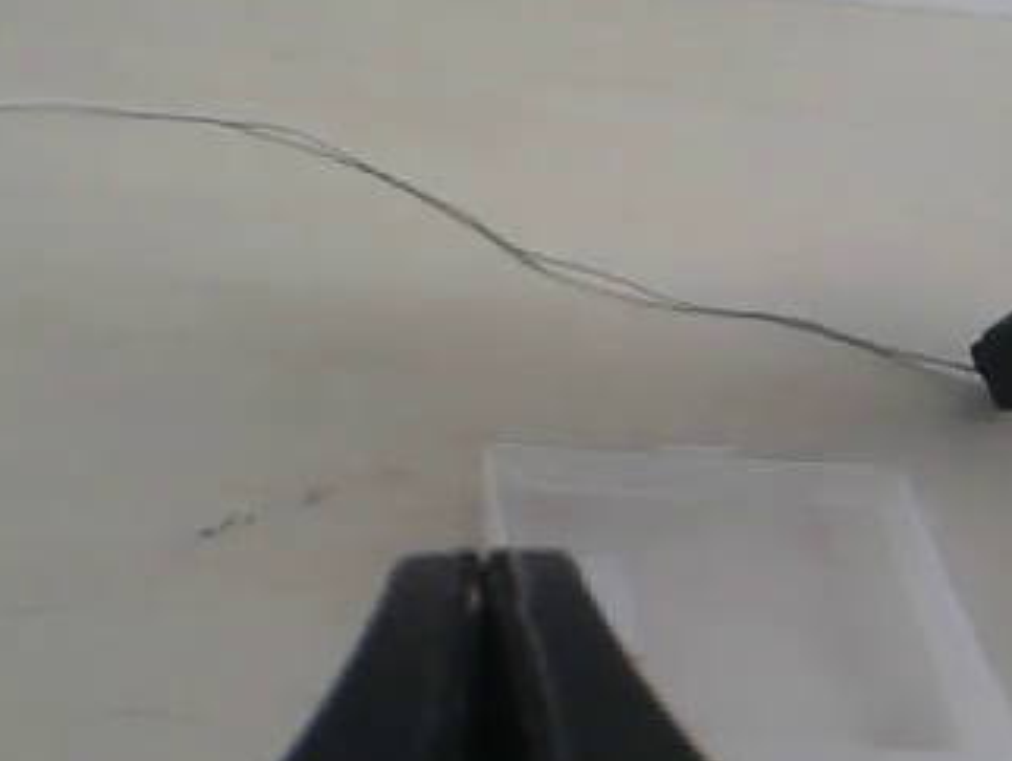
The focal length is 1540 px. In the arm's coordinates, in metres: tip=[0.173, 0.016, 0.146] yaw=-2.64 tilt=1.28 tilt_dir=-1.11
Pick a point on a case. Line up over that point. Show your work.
Case: at (787, 608)
Where the gripper would land: below the picture
Offset right in the picture: about 0.105 m
Offset up in the picture: about 0.172 m
Picture right, in the arm's axes = (cos(yaw), sin(yaw)) = (cos(-2.64), sin(-2.64)) = (-0.877, -0.481)
Picture up, in the arm's axes = (-sin(yaw), cos(yaw)) = (0.481, -0.877)
Move = offset right * picture right + offset up * picture up = 0.105 * (-0.877, -0.481) + 0.172 * (0.481, -0.877) = (-0.009, -0.201) m
Target = tip + move = (0.173, 0.016) + (-0.009, -0.201) = (0.164, -0.185) m
Distance to move = sqrt((-0.009)^2 + (-0.201)^2) = 0.201 m
Lined up before the move (within 0.02 m)? 0.201 >= 0.02, so no
